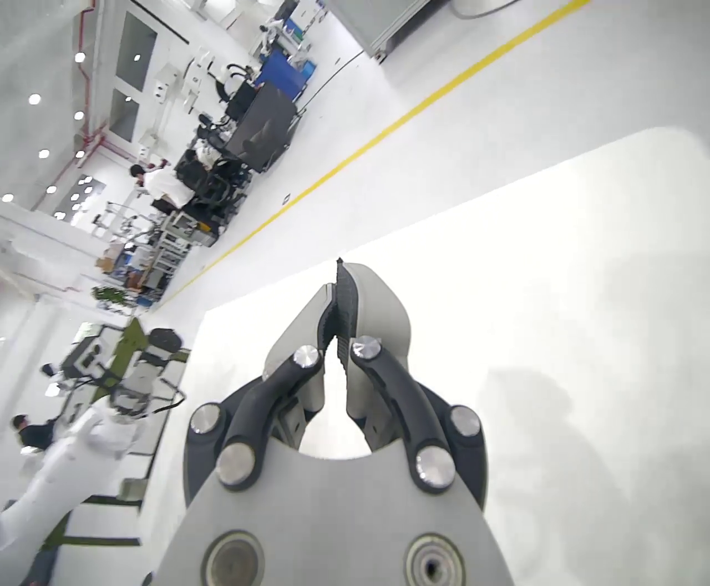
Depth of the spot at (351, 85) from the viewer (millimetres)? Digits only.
2525
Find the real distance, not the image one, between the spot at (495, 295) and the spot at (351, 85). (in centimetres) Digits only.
297.4
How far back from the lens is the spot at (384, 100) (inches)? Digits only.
76.7
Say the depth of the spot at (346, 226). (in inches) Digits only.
62.3
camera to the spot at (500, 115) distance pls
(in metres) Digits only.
1.138
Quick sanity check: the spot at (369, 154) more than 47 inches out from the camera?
Yep
